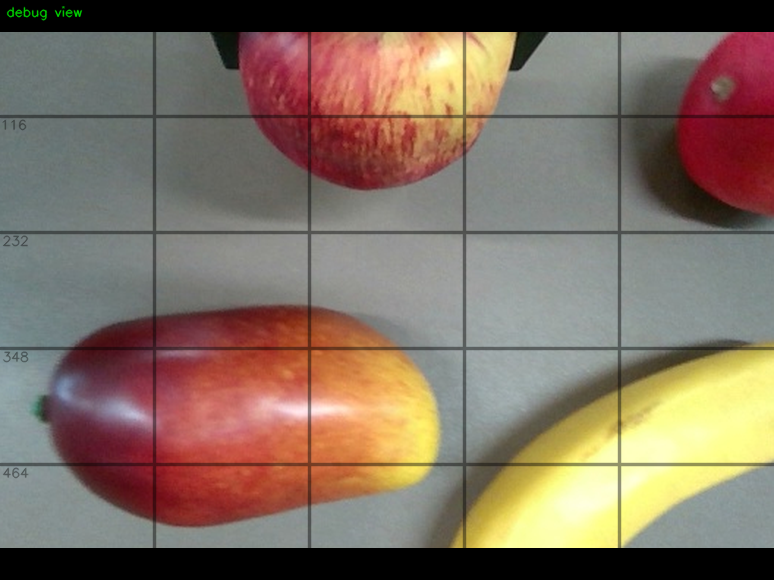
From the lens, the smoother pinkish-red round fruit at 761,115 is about 19 centimeters away.
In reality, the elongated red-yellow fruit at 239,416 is 6 centimeters wide.
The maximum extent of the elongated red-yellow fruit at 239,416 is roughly 12 centimeters.
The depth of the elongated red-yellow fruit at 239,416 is 15 centimeters.
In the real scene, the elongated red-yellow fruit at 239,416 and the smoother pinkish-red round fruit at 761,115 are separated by 19 centimeters, point to point.
